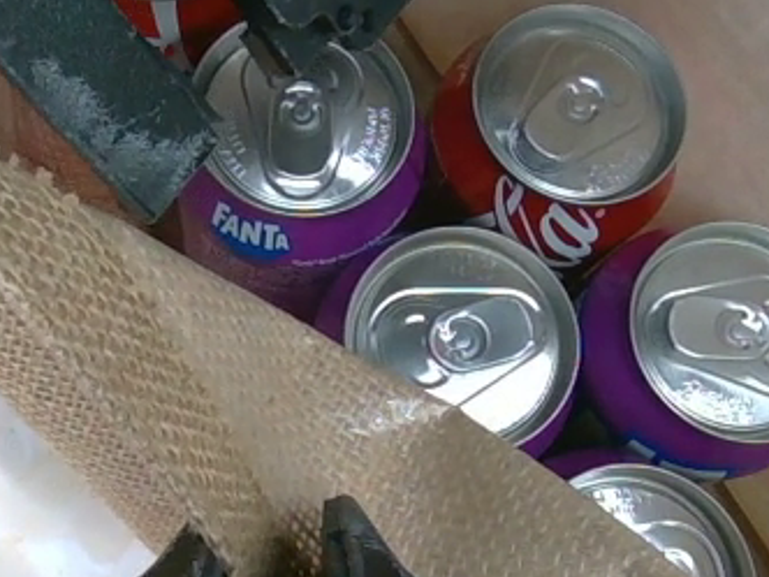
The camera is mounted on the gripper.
### What direction should the gripper shift laterally to get farther from the red Coca-Cola can at (561, 137)?
left

### I'm trying to figure out the layout here. Is the red Coca-Cola can at (561, 137) on the left or the right of the purple Fanta can at (302, 149) in the photo?
right

### If the gripper moves 200mm forward, will its fingertips overshoot the red Coca-Cola can at (561, 137)? Return a boolean.
true

